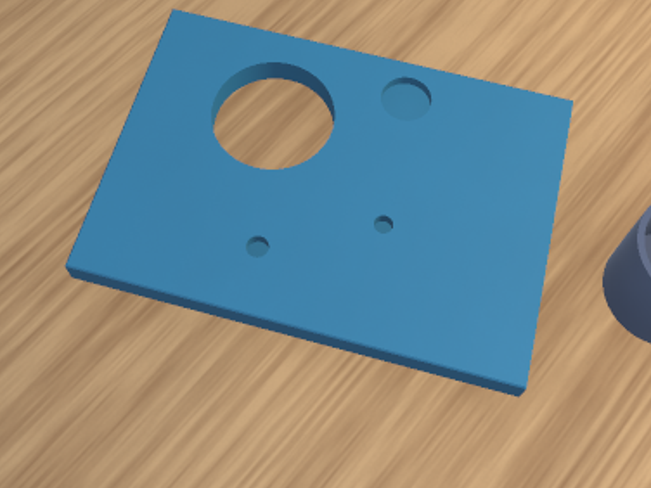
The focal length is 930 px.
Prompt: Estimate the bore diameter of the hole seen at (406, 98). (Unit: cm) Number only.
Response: 1.6

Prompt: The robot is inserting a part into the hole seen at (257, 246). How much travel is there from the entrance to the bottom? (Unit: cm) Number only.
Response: 0.4

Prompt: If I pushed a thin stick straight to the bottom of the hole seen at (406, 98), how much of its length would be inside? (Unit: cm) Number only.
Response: 0.4

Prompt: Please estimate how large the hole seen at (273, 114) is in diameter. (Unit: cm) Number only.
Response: 3.9

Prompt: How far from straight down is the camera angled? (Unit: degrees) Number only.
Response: 22

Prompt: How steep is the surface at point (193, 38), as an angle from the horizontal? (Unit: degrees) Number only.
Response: 0

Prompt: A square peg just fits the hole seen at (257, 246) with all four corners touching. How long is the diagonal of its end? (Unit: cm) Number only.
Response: 0.7

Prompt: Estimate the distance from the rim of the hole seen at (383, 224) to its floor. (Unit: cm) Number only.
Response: 0.4

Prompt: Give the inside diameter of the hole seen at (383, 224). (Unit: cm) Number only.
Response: 0.6

